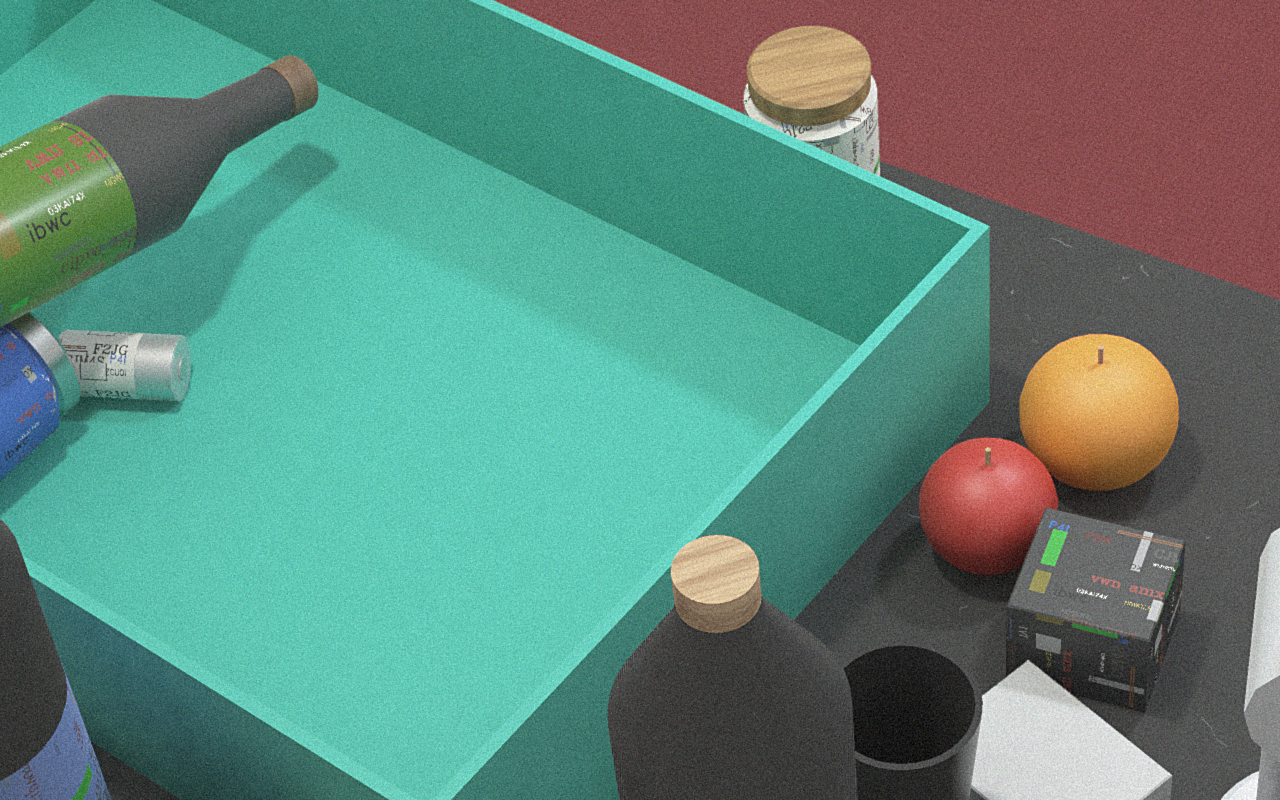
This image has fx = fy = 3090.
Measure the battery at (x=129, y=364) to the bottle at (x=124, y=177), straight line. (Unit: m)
approximately 0.10 meters

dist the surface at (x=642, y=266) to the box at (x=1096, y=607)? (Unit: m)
approximately 0.35 meters

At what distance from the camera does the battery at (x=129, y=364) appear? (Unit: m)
approximately 1.53 meters

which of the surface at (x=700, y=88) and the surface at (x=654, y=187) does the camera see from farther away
the surface at (x=700, y=88)

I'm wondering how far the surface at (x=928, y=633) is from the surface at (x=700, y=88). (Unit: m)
approximately 1.73 meters

